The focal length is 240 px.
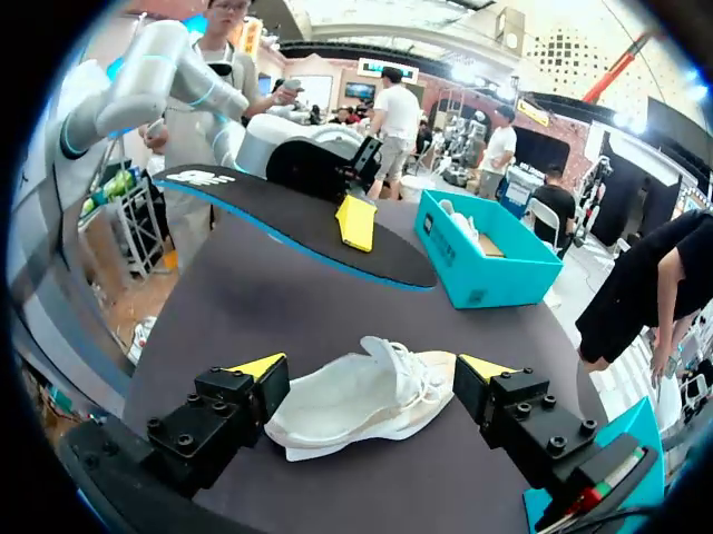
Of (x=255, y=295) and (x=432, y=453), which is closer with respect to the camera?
(x=432, y=453)

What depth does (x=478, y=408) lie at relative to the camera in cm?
7.8

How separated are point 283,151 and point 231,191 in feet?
0.316

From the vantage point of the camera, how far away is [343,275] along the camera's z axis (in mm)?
523

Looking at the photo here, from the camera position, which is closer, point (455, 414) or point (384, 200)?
point (455, 414)

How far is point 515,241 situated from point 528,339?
1.112ft

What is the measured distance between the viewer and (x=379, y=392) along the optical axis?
0.239 meters

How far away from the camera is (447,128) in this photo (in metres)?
4.303

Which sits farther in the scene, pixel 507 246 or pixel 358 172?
pixel 507 246

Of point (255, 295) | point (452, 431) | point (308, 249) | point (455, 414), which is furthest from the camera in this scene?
point (255, 295)

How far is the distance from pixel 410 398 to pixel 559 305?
1.361m

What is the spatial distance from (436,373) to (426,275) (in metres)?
0.161

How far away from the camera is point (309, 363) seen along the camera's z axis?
343 millimetres

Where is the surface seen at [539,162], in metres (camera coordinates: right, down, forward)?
(4.485, -2.979, 4.605)

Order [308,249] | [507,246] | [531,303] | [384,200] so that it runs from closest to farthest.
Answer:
[308,249]
[531,303]
[507,246]
[384,200]

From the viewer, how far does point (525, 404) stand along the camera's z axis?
5.7cm

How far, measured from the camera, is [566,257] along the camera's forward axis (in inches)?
107.56

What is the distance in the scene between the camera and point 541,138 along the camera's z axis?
4.232 metres

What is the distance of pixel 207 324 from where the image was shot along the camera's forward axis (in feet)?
1.160

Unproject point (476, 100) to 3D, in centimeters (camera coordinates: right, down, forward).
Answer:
(297.4, -498.4, 489.9)

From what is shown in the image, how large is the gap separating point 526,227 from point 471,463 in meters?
0.631

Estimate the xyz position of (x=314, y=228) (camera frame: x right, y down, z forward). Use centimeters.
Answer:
(-3.8, -2.9, 14.9)

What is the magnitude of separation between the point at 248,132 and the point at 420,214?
1.749 ft
